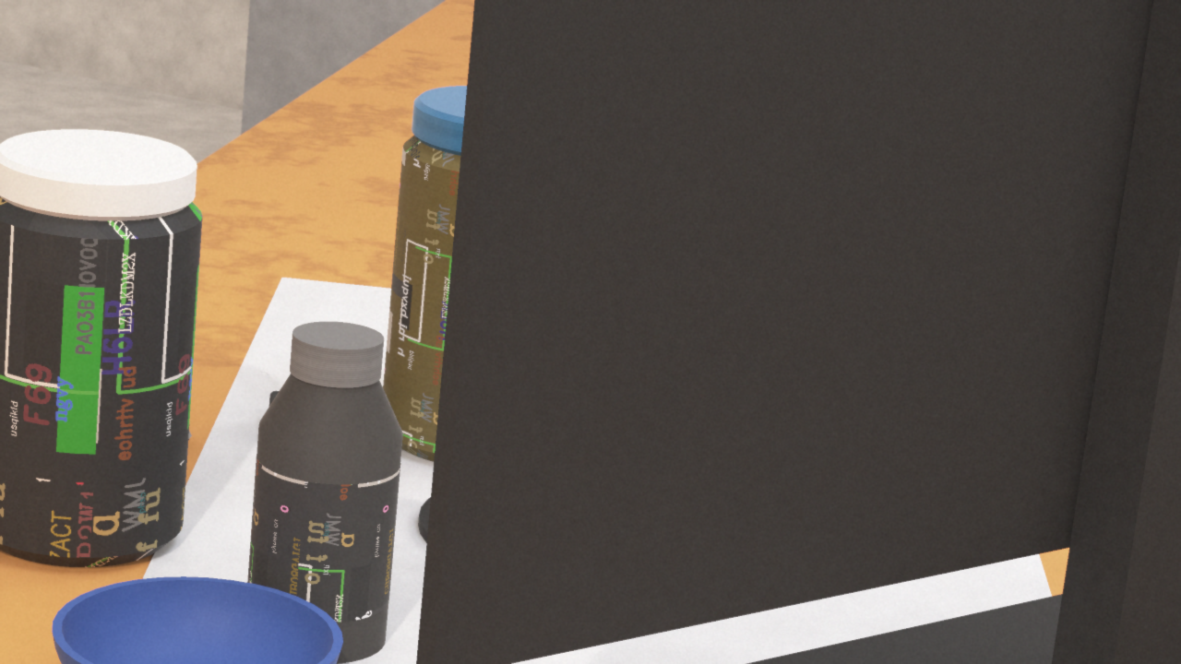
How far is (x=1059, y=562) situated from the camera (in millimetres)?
1170

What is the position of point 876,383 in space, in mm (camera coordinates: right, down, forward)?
(83, 15, 890)

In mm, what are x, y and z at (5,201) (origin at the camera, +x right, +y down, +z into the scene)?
(-199, -44, 1042)

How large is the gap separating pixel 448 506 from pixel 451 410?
0.086 feet

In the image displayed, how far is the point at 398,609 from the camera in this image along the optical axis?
3.478 ft

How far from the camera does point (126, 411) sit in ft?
3.445

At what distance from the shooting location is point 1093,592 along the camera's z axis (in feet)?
3.138

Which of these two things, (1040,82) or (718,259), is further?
(1040,82)

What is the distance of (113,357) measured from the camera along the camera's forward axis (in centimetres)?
104.1

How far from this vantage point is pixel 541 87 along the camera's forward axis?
0.782 metres

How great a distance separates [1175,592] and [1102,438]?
0.187 ft

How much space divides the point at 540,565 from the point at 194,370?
19.09 inches

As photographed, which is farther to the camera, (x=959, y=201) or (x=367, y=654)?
(x=367, y=654)

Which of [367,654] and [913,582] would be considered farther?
[913,582]

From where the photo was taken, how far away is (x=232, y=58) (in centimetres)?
521.1

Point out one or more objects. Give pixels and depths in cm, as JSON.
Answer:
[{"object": "jar", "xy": [95, 344], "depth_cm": 103.8}]

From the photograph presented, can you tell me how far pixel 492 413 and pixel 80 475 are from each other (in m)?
0.290

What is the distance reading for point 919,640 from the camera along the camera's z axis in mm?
1053
